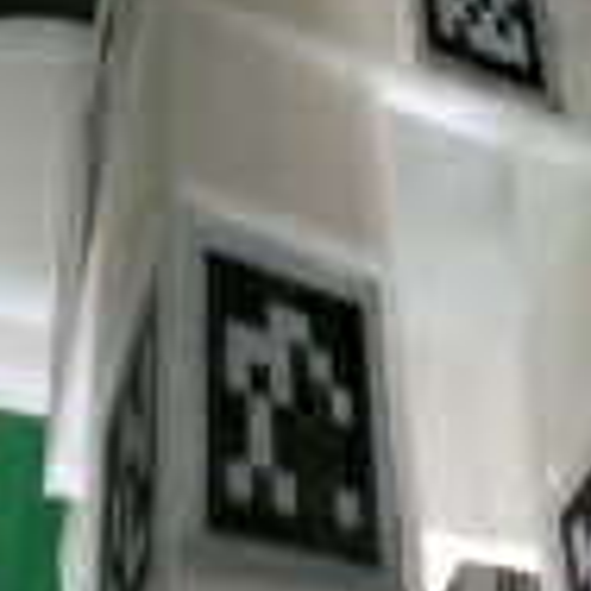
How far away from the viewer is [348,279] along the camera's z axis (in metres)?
0.12

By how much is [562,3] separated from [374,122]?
4.1 centimetres

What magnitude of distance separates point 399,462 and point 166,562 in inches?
1.14

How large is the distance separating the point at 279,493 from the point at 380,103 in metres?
0.04

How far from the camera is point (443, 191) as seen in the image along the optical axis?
0.616 feet

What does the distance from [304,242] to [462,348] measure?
0.320 ft

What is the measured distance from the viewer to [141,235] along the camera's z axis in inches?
4.76

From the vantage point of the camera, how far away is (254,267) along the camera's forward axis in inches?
4.54

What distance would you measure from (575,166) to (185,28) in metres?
0.06

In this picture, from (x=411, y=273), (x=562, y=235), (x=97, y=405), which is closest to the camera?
(x=97, y=405)

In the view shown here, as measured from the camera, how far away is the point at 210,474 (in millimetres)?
104

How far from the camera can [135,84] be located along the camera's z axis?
129mm

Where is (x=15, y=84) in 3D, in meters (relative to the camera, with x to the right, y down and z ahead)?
(-0.054, -0.023, 0.201)

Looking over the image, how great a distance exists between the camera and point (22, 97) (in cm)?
20.2

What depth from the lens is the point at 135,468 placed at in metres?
0.11

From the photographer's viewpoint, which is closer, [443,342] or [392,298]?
[392,298]

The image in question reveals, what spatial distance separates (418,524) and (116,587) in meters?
0.03

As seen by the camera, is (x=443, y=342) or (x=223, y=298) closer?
(x=223, y=298)

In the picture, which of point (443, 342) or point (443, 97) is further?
point (443, 342)

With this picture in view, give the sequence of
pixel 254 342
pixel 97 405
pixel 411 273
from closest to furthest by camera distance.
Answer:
1. pixel 254 342
2. pixel 97 405
3. pixel 411 273

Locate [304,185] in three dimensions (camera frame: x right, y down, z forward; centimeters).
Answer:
(0.1, -0.8, 12.2)

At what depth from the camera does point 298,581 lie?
0.339ft

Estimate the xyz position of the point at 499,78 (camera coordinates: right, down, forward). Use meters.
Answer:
(0.030, -0.018, 0.142)
